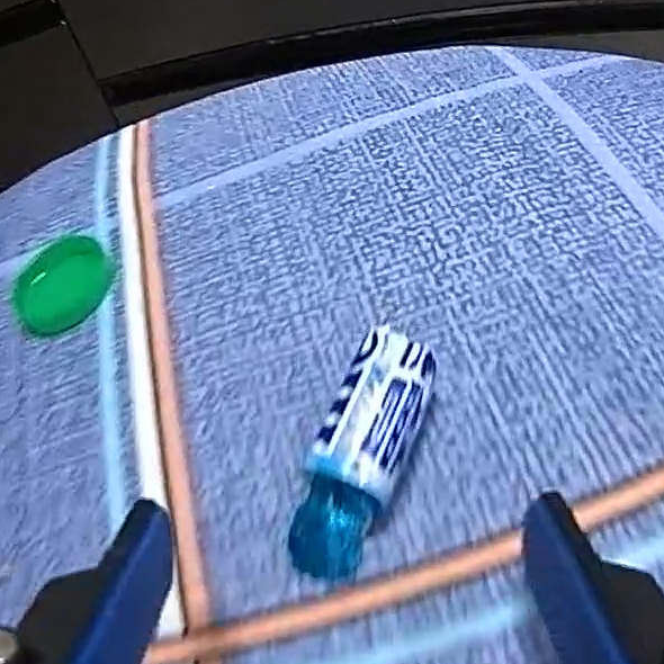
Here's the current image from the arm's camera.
The span of the blue-and-white candy wrapper at (370,443) from edge to edge is 20mm.
The physical length of the blue-and-white candy wrapper at (370,443) comes to roughly 58mm.
In camera coordinates, the blue-and-white candy wrapper at (370,443) has a depth of 143mm.
